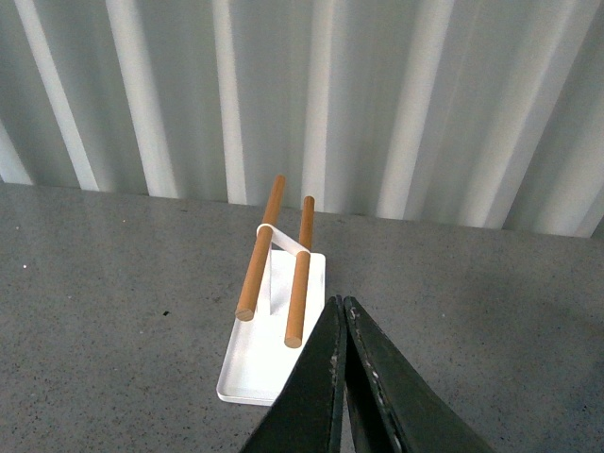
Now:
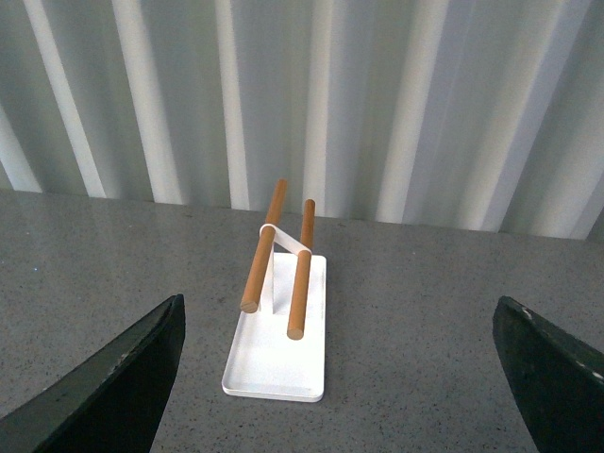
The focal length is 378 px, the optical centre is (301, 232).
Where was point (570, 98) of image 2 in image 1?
[580, 92]
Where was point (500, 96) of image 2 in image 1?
[507, 90]
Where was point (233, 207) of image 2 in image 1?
[230, 201]
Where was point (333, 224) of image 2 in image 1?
[333, 219]
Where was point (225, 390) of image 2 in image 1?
[220, 396]
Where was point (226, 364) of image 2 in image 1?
[222, 369]
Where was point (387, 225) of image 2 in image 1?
[388, 221]
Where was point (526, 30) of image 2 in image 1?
[537, 20]
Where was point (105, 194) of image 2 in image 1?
[98, 187]
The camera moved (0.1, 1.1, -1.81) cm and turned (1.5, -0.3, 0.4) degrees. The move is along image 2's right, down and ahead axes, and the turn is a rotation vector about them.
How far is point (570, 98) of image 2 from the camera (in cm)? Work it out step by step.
Same point in image 1: (580, 92)
Lens distortion: small
With the camera's turn undone = (580, 92) rotated by (-1.5, 0.3, -0.4) degrees = (579, 101)
Shift in x = 579 - 570 = 9 px, too small to triangulate
Depth by eye ~ 59.1 cm
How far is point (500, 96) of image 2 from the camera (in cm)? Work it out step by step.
Same point in image 1: (507, 90)
Lens distortion: small
With the camera's turn undone = (507, 90) rotated by (-1.5, 0.3, -0.4) degrees = (507, 99)
Shift in x = 507 - 500 = 7 px, too small to triangulate
Depth by eye ~ 59.0 cm
